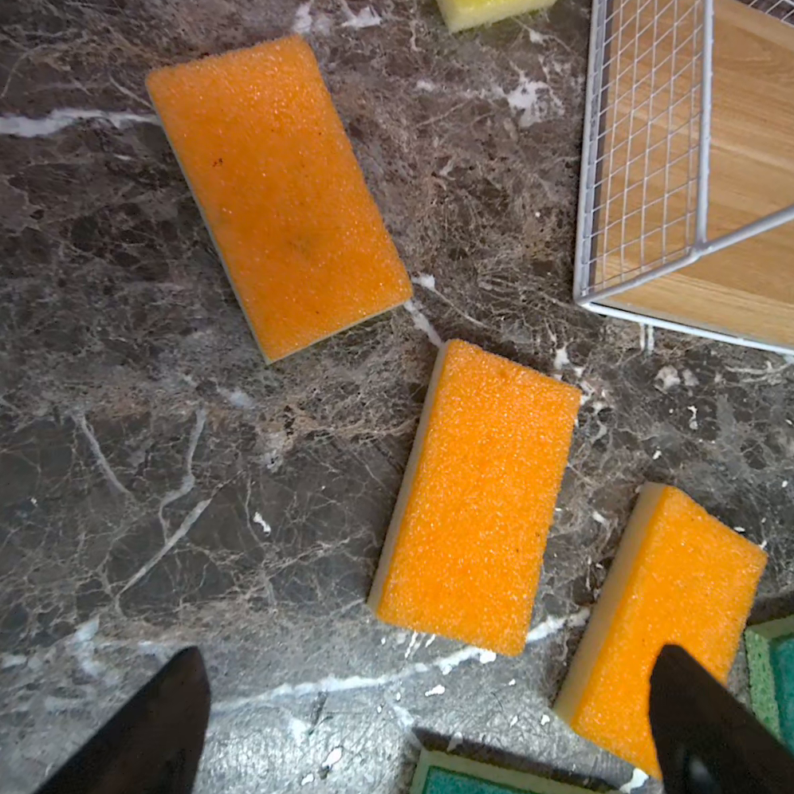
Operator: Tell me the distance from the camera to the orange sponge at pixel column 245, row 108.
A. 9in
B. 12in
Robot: A
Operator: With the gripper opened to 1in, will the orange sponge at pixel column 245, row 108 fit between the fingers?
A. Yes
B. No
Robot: B
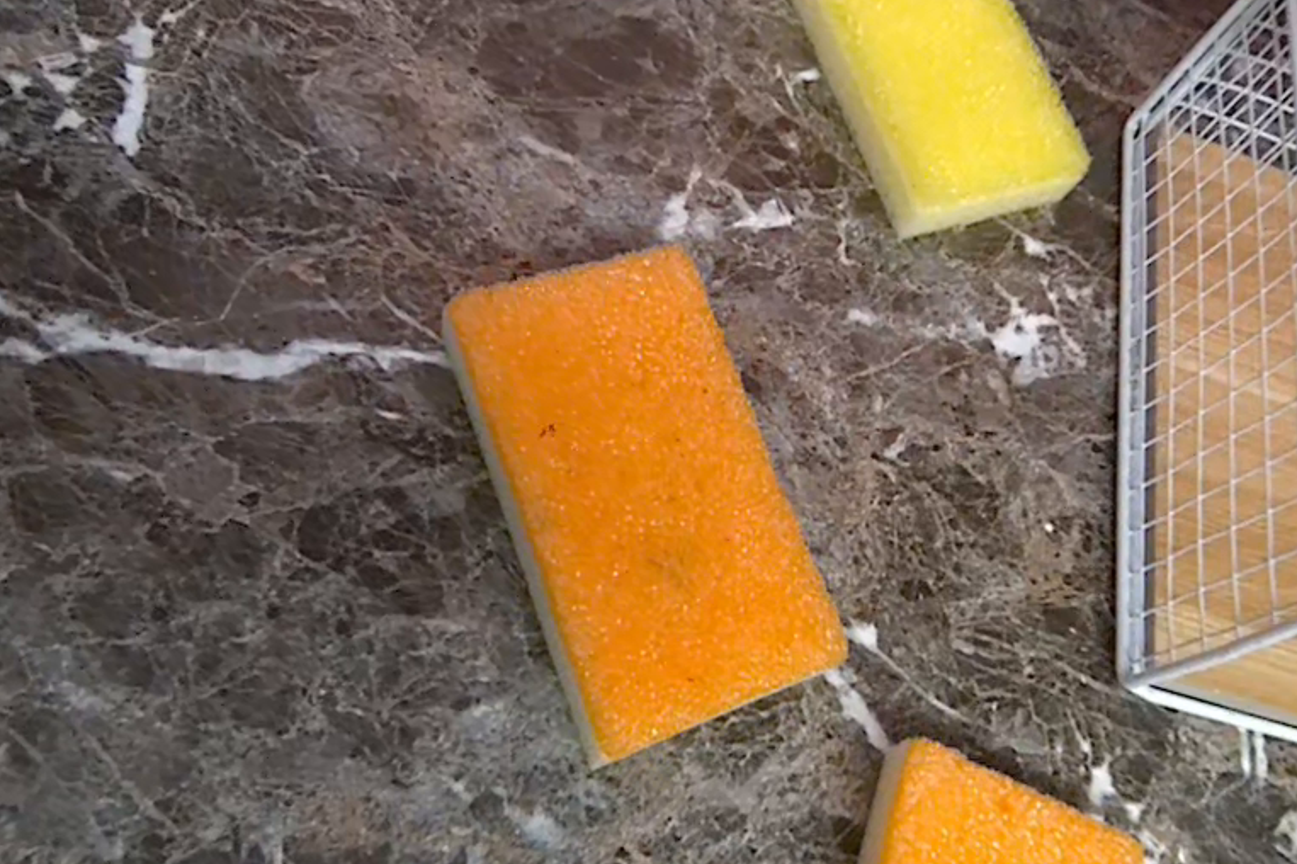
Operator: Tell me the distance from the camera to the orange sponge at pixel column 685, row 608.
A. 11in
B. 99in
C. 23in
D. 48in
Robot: A
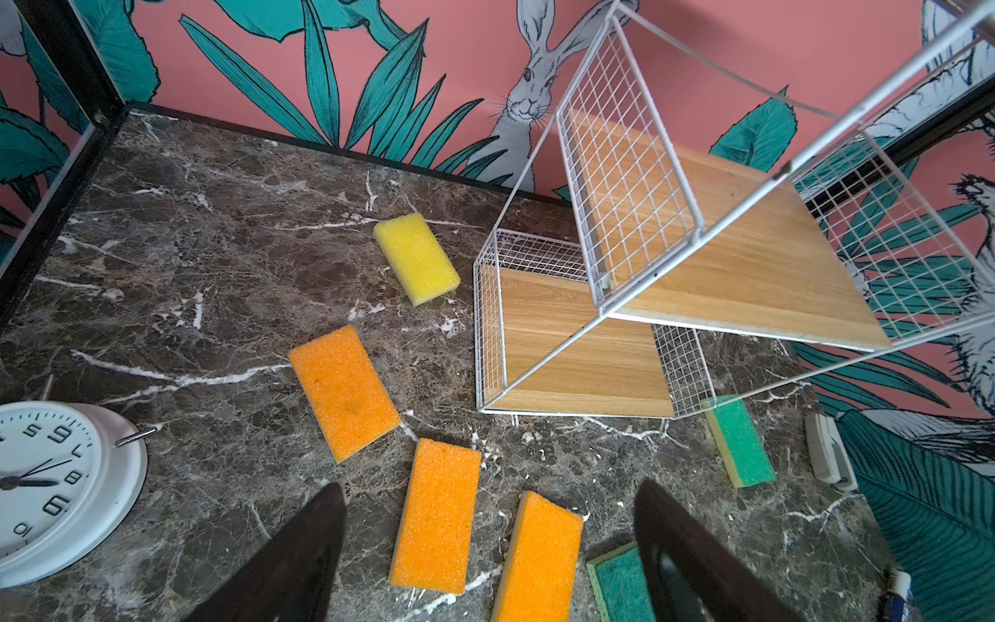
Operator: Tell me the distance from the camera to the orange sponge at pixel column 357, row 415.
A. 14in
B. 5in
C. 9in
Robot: A
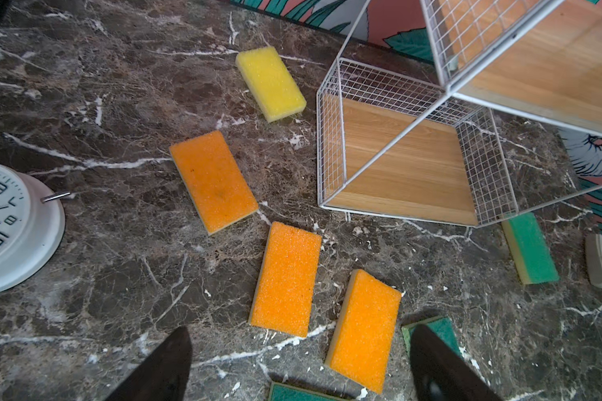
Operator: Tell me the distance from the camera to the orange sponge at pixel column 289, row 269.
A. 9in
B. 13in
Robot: B
